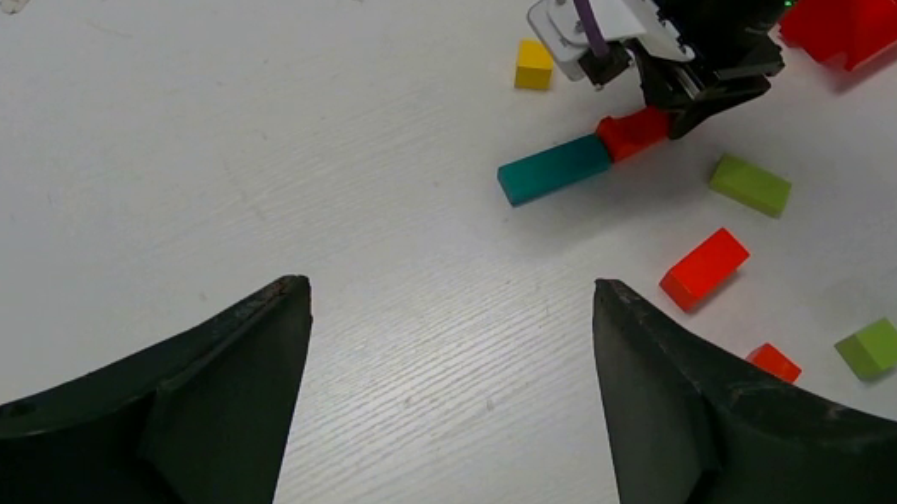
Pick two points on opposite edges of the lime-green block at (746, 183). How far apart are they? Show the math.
Physical span ≈ 5.1 cm
Endpoints: (717, 170), (787, 202)
Span in the image = √((787 - 717)² + (202 - 170)²) = 77 px
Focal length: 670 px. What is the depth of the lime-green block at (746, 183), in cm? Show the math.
Depth = focal length × physical span / span in the image = 670 × 5.1 / 77 = 44.4 cm
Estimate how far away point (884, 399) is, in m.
0.404
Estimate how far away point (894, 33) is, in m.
0.486
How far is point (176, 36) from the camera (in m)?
0.510
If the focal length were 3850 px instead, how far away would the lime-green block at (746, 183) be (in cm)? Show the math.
Depth = focal length × physical span / span in the image = 3850 × 5.1 / 77 = 255.0 cm
